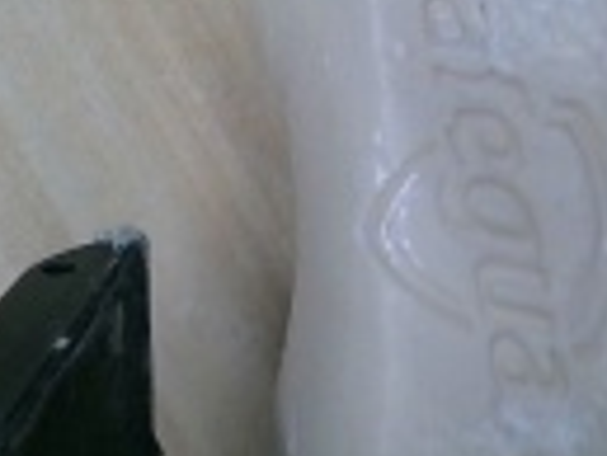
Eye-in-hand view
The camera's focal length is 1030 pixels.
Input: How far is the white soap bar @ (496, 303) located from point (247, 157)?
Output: Taking depth into account, the white soap bar @ (496, 303) and point (247, 157) are 4.4 centimetres apart.
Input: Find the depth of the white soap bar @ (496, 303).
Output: The depth at the white soap bar @ (496, 303) is 9.1 centimetres.
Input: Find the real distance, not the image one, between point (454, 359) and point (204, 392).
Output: The straight-line distance between point (454, 359) and point (204, 392) is 4.0 centimetres.
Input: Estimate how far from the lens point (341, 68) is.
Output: Point (341, 68) lies at roughly 9.8 centimetres from the camera.
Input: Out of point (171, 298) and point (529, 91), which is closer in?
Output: Measured from the camera, the closer of point (171, 298) and point (529, 91) is point (529, 91).
